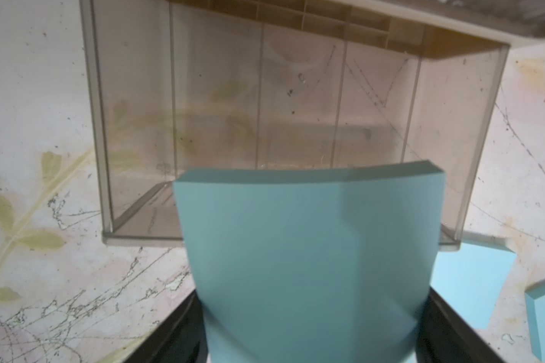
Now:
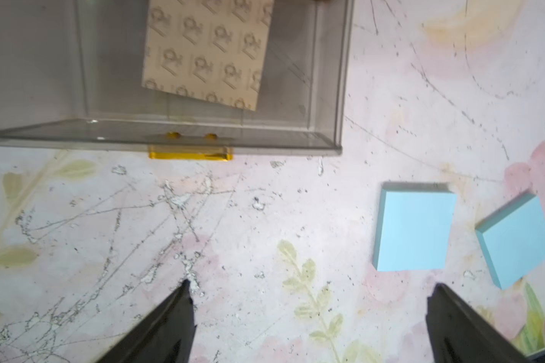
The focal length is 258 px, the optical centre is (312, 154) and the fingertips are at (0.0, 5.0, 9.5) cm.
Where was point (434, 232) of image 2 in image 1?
[483, 290]
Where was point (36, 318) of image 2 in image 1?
[54, 306]
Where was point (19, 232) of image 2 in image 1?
[50, 215]
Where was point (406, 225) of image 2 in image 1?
[455, 277]
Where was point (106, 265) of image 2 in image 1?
[133, 265]
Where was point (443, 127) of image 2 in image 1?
[515, 177]
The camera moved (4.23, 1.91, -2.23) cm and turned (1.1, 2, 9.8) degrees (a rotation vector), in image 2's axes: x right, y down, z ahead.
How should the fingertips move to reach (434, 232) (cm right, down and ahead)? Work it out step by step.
In image 1: (483, 290)
Lens distortion: small
Corrected for the turn = (483, 290) rotated by (-1.1, -2, -9.8) degrees = (492, 263)
Disparity in x = 492 − 434 = 58 px
Pixels from centre = 492 − 312 = 180 px
Depth = (focal length × move right − pixels from centre × move ahead) ÷ disparity = (258 × 4.23 − 180 × (-2.23)) ÷ 58 = (1091.34 − (-401.4)) ÷ 58 = 1492.74 ÷ 58 = 25.7 cm
Right of the camera ≈ 12.2 cm
Down from the camera ≈ 7.2 cm
Offset = (right, down, depth) − fingertips = (12.2, 7.2, 25.7) − (0.0, 5.0, 9.5) = (12.2, 2.2, 16.2) cm
Between the fingers? no
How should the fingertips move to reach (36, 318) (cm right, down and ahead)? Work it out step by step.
In image 1: (54, 306)
Lens distortion: small
Corrected for the turn = (54, 306) rotated by (-1.1, -2, -9.8) degrees = (64, 363)
Disparity in y = 363 − 318 = 45 px
Pixels from centre = 363 − 154 = 209 px
Depth = (focal length × move down − pixels from centre × move ahead) ÷ disparity = (258 × 1.91 − 209 × (-2.23)) ÷ 45 = (492.78 − (-466.07)) ÷ 45 = 958.85 ÷ 45 = 21.3 cm
Right of the camera ≈ -22.8 cm
Down from the camera ≈ 12.7 cm
Offset = (right, down, depth) − fingertips = (-22.8, 12.7, 21.3) − (0.0, 5.0, 9.5) = (-22.8, 7.7, 11.8) cm
Between the fingers? no
